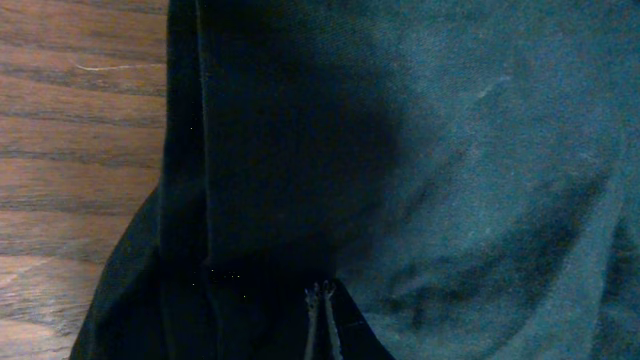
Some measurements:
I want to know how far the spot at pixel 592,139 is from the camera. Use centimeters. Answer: about 12.8 centimeters
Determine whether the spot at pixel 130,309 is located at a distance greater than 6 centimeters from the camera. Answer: yes
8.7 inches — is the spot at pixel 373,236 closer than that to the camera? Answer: yes
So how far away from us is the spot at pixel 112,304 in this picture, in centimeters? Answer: about 8.3 centimeters
